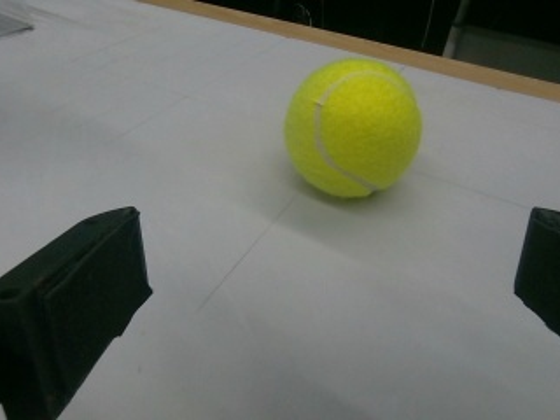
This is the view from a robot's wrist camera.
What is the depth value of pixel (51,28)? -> 0.368 m.
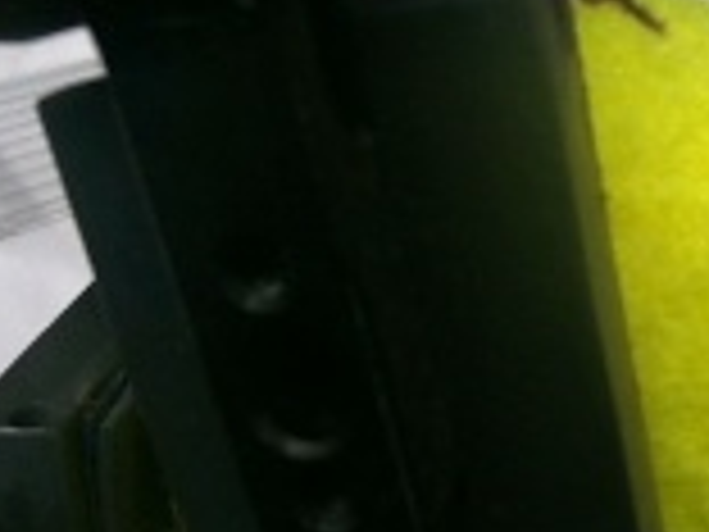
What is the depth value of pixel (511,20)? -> 0.049 m.
